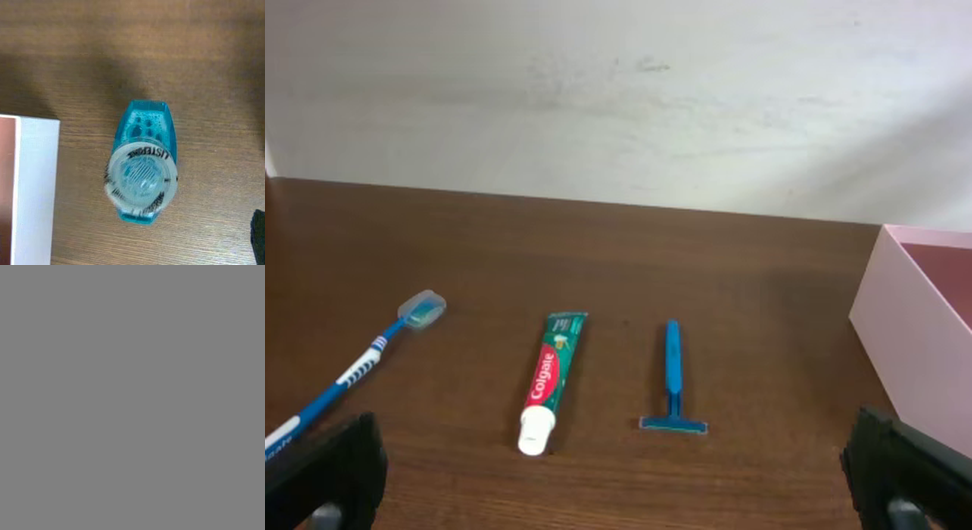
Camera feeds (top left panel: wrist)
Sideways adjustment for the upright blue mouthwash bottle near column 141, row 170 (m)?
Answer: right by 0.013 m
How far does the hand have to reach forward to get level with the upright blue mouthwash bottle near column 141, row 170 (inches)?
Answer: 0.7 in
